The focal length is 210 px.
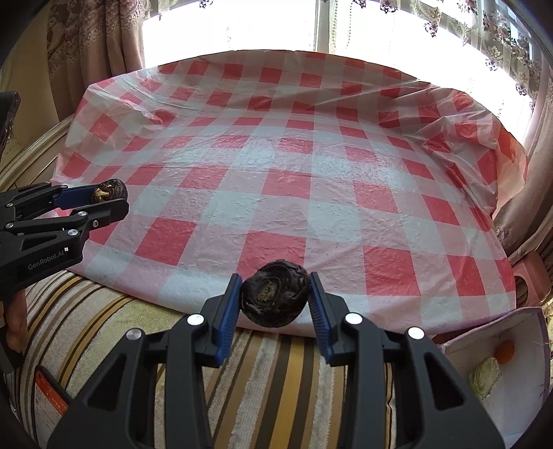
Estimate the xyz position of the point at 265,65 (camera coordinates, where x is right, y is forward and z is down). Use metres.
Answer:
(-0.029, 0.473, -0.458)

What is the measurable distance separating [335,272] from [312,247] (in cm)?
3.2

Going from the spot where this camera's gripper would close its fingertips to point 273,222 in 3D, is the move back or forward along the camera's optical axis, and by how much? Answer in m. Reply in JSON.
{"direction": "forward", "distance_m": 0.087}

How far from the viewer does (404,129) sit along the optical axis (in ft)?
1.350

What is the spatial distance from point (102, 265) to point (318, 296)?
8.59 inches

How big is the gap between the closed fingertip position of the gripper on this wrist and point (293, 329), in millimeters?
44

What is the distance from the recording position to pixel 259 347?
5.30 inches

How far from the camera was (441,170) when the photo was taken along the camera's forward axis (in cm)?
32.0

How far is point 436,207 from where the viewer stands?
0.241 metres

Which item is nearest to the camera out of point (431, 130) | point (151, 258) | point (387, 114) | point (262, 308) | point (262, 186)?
point (262, 308)

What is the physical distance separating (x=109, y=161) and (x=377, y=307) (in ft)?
1.676

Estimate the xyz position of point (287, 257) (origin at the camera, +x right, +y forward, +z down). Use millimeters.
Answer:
(10, 188, 27)

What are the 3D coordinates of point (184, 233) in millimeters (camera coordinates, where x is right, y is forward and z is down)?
(-94, 206, 6)

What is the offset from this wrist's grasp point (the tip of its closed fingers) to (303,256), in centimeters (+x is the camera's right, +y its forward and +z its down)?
(2.4, 6.0, -1.1)

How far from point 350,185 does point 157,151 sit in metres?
0.339

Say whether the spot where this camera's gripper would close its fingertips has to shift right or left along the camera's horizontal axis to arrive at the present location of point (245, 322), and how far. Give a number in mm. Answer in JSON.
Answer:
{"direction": "left", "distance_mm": 24}

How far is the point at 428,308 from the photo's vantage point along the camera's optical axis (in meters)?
0.147

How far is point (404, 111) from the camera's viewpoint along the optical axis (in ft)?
1.325

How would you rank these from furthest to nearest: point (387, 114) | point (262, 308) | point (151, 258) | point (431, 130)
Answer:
point (387, 114), point (431, 130), point (151, 258), point (262, 308)

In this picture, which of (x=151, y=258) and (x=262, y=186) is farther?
(x=262, y=186)

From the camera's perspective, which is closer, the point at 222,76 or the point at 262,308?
the point at 262,308

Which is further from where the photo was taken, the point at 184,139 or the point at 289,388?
the point at 184,139

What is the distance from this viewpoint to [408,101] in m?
0.391

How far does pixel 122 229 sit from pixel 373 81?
0.656m

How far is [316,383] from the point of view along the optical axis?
112 mm

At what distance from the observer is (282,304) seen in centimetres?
9.8

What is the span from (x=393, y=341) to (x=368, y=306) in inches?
3.57
